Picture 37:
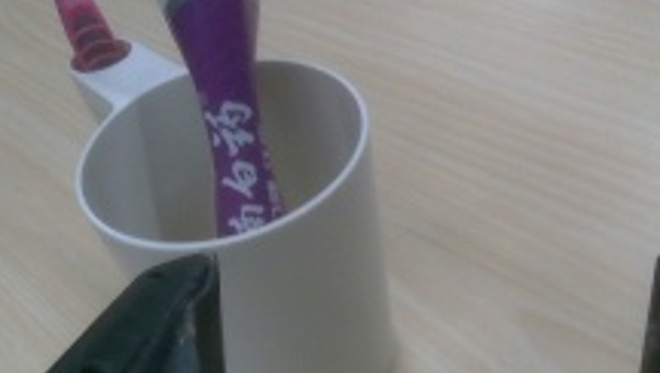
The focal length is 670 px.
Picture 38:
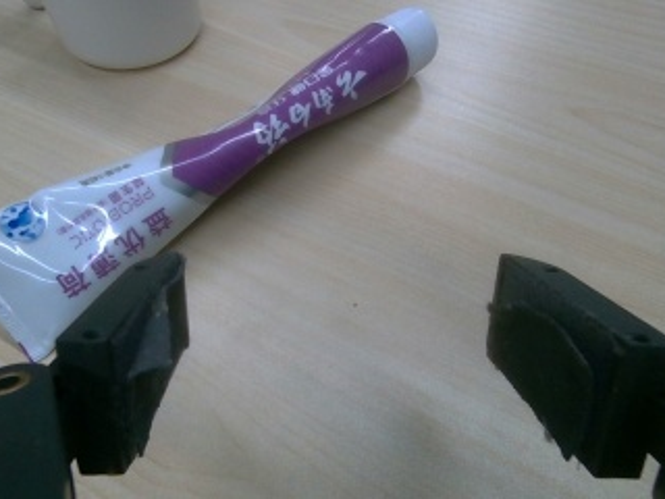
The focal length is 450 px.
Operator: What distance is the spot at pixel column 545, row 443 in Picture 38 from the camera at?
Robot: The distance from the camera to the spot at pixel column 545, row 443 in Picture 38 is 0.132 m.
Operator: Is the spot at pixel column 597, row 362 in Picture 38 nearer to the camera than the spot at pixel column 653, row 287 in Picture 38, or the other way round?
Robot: Between the spot at pixel column 653, row 287 in Picture 38 and the spot at pixel column 597, row 362 in Picture 38, the one that comes first in depth is the spot at pixel column 597, row 362 in Picture 38.
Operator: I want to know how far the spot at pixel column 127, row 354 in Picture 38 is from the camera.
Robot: The camera sees the spot at pixel column 127, row 354 in Picture 38 at a depth of 0.065 m.
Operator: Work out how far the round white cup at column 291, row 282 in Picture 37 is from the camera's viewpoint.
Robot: The z-distance from the camera to the round white cup at column 291, row 282 in Picture 37 is 0.160 m.
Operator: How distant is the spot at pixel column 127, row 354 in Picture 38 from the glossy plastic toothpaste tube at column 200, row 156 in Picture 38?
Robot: The Euclidean distance from the glossy plastic toothpaste tube at column 200, row 156 in Picture 38 to the spot at pixel column 127, row 354 in Picture 38 measures 0.091 m.
